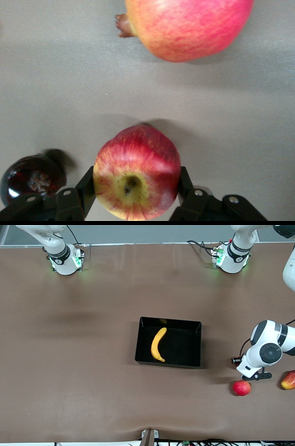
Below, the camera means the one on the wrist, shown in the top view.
The surface at x=213, y=198 has a depth from the camera of 11.4 cm.
Between the small red apple @ x=137, y=161 and the evenly pink-red apple @ x=189, y=27, the distance is 8.8 cm.
The depth of the evenly pink-red apple @ x=189, y=27 is 9.2 cm.
The depth of the surface at x=203, y=53 is 11.1 cm.
Of the surface at x=205, y=19 and the small red apple @ x=137, y=161, the more remote from the camera is the small red apple @ x=137, y=161.
The surface at x=76, y=45 has a depth from the camera of 17.4 cm.
In camera coordinates, the surface at x=98, y=193 has a depth of 13.0 cm.
The segment joining the surface at x=203, y=53 and the surface at x=98, y=193 has a length of 12.1 cm.
